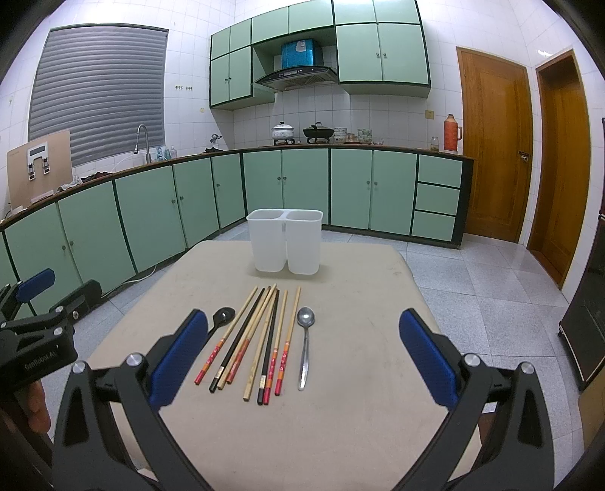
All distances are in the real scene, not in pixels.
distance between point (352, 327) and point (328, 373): 9.8 centimetres
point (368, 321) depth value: 35.6 centimetres
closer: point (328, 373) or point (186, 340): Point (186, 340)
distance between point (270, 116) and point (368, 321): 275.3 centimetres
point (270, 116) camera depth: 246.1 centimetres
